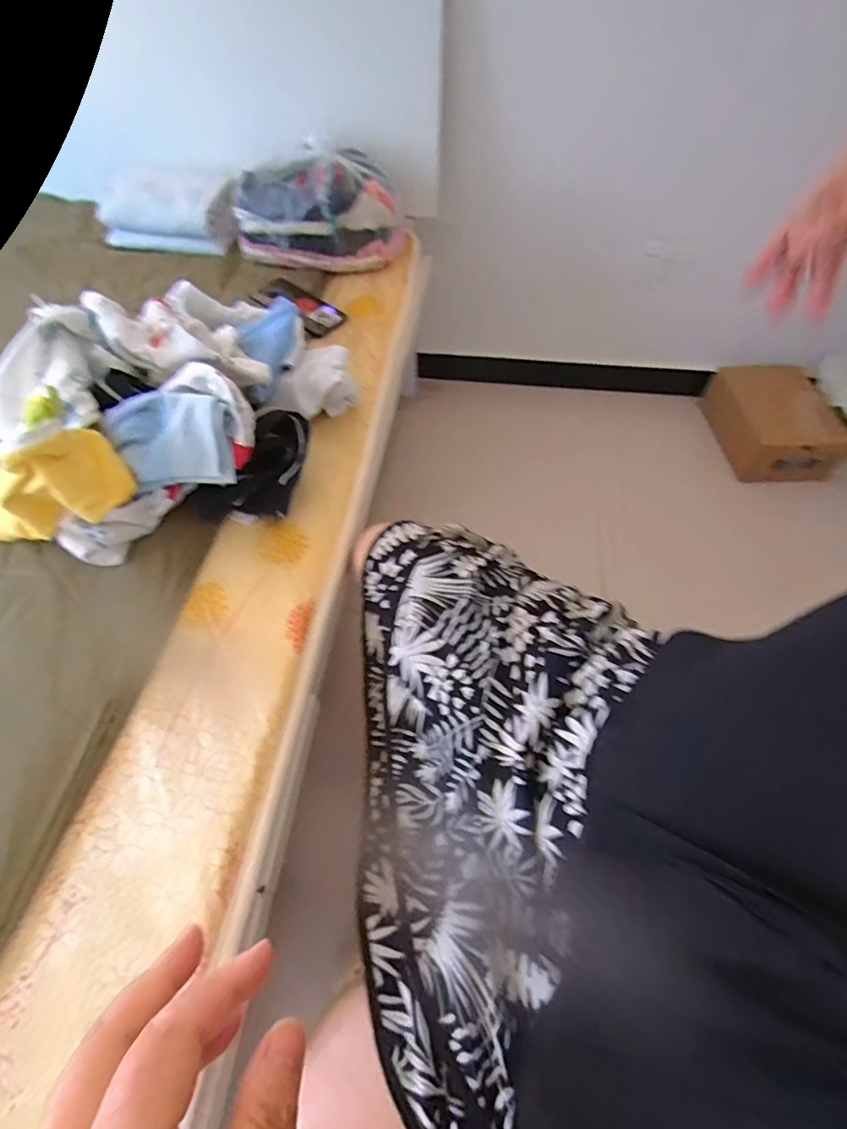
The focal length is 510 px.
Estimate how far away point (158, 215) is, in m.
0.905
